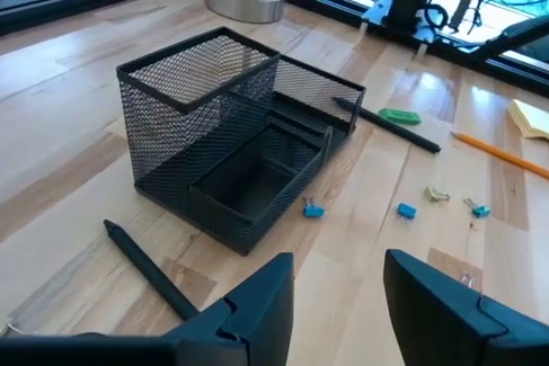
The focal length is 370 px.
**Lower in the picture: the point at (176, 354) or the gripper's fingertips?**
the point at (176, 354)

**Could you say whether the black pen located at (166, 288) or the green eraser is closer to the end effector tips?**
the black pen

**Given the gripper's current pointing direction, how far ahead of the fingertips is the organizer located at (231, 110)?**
16.2 centimetres

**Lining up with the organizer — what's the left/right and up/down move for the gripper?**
6.3 centimetres to the left, then 3.1 centimetres up

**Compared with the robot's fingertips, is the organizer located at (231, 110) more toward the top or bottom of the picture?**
top

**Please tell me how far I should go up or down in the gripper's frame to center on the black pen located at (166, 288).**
6.8 centimetres down

